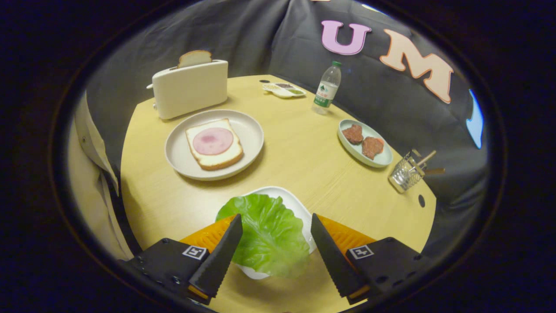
Seen from the camera, of the spot at pixel (382, 146) and the spot at pixel (182, 88) the further one is the spot at pixel (382, 146).
Seen from the camera, of the spot at pixel (204, 233) and the spot at pixel (188, 75) the further one is the spot at pixel (188, 75).
Seen from the camera, of the spot at pixel (295, 195) and the spot at pixel (189, 234) the further one is the spot at pixel (295, 195).
